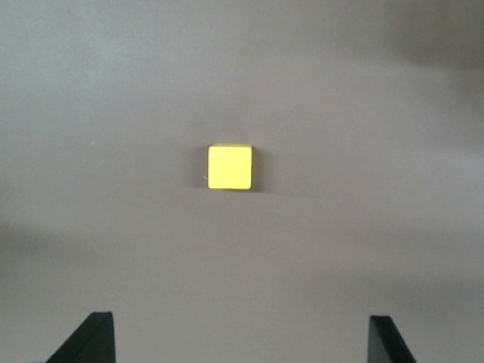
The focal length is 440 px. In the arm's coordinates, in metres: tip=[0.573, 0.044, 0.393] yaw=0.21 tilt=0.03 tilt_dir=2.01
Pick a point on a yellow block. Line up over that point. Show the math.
Yellow block: at (230, 160)
Where the gripper would land: (264, 189)
Error right in the picture ≈ -0.037 m
Error up in the picture ≈ 0.041 m
Picture right, in the arm's axes = (cos(yaw), sin(yaw)) = (cos(0.21), sin(0.21)) = (0.978, 0.208)
Picture up, in the arm's axes = (-sin(yaw), cos(yaw)) = (-0.208, 0.978)
Move = error right × picture right + error up × picture up = -0.037 × (0.978, 0.208) + 0.041 × (-0.208, 0.978) = (-0.045, 0.032) m
New position = tip + move = (0.573, 0.044) + (-0.045, 0.032) = (0.528, 0.076) m
Length of the move = √((-0.045)² + 0.032²) = 0.055 m
Lined up before moving (within 0.02 m)? 0.055 ≥ 0.02, so no
